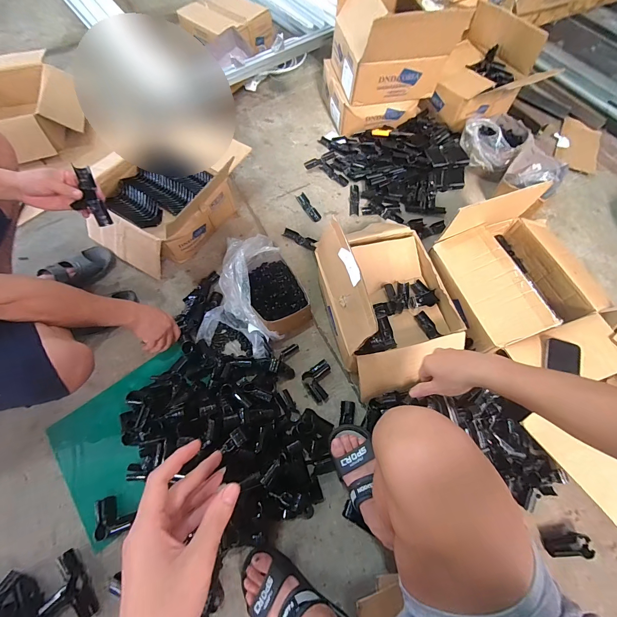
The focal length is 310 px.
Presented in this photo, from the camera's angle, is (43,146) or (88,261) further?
(43,146)

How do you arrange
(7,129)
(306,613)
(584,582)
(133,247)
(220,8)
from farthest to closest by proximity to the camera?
(220,8) > (7,129) > (133,247) > (584,582) > (306,613)

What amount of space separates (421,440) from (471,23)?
153.0cm

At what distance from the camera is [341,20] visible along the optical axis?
1024mm

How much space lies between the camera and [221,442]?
0.624m

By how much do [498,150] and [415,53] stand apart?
1.352 feet

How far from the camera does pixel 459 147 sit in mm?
1053

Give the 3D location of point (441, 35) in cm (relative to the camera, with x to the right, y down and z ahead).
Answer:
(41.4, -84.5, 96.5)

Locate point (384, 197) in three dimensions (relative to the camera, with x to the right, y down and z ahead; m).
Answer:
(0.254, -0.369, 1.037)

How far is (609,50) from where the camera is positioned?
128.0 centimetres

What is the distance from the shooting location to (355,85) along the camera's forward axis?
1.029 metres

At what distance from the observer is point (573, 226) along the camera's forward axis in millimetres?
993

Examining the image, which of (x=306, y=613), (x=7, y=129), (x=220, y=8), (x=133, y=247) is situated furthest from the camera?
(x=220, y=8)

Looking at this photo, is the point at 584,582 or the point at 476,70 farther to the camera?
the point at 476,70

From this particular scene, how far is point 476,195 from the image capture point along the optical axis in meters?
1.069

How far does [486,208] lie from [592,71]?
41.99 inches

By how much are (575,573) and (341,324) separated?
2.259 ft

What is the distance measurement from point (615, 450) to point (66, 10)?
2.471 m

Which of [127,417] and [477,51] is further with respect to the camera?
[477,51]

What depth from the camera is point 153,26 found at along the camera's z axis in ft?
2.971

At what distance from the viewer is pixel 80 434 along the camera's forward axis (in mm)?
762

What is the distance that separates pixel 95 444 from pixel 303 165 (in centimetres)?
106.1

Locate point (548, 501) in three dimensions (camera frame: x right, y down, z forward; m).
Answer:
(0.534, 0.428, 0.692)
